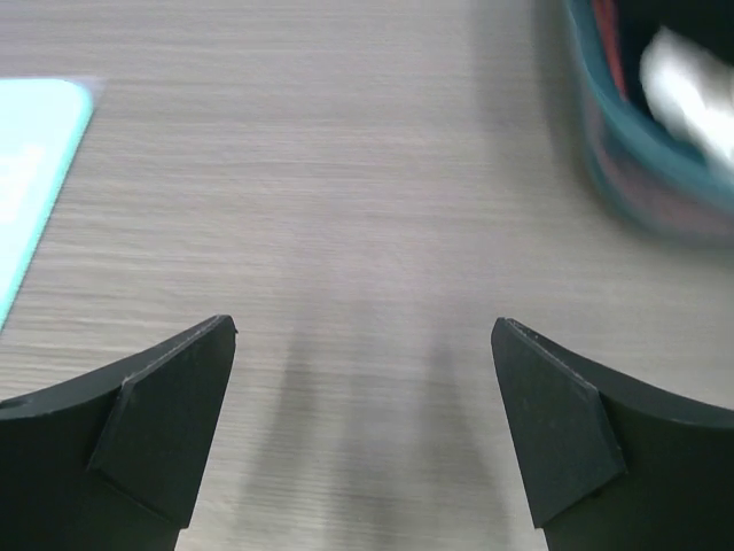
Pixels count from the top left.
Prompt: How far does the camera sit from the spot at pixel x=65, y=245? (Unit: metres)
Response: 0.249m.

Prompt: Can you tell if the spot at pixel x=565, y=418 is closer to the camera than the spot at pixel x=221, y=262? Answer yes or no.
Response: Yes.

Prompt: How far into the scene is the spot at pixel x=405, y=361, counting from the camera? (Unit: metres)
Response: 0.216m.

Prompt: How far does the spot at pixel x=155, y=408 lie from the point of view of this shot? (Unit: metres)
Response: 0.097m.

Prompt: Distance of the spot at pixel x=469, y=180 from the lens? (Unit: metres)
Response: 0.258m.

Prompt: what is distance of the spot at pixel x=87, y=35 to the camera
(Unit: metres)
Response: 0.326m.

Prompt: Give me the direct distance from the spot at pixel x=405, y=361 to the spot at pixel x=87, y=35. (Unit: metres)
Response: 0.331m.

